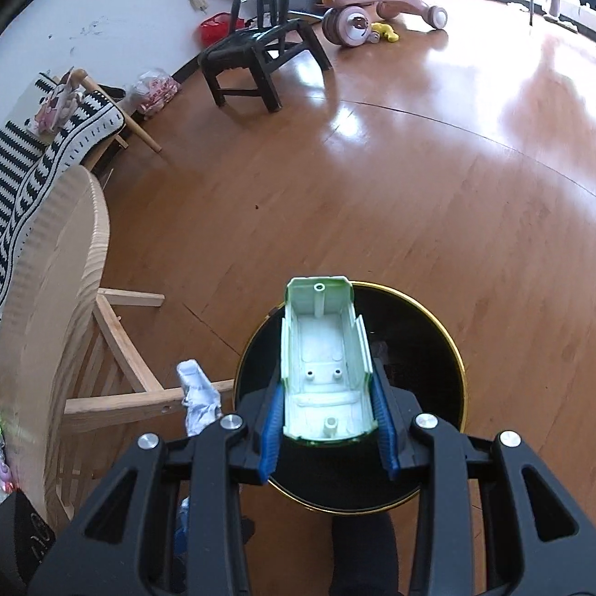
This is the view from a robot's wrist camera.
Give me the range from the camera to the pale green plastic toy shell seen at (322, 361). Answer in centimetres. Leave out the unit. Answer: 12.1
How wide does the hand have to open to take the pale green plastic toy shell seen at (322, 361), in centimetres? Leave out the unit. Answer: 3.7
